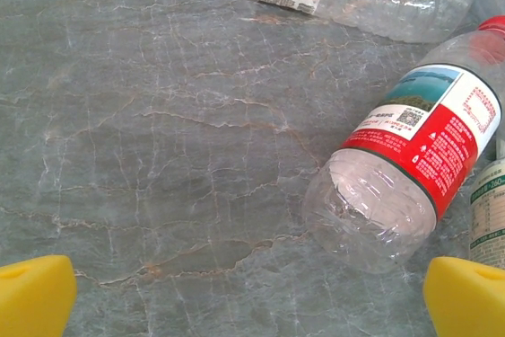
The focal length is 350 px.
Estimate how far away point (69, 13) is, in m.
0.264
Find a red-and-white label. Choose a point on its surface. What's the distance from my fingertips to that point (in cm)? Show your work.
Where the fingertips would meet: pixel (249, 274), depth: about 9.4 cm
Red-and-white label: pixel (433, 125), depth: about 19.0 cm
Ahead = object depth - fingertip depth = 19.0 - 9.4 = 9.6 cm
Right of the fingertips: about 10.1 cm
Down from the fingertips: about -4.5 cm
Total distance = sqrt(ahead^2 + right^2 + down^2) = sqrt(9.6^2 + 10.1^2 + (-4.5)^2) = 14.6 cm
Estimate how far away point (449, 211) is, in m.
0.236
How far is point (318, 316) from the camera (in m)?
0.195
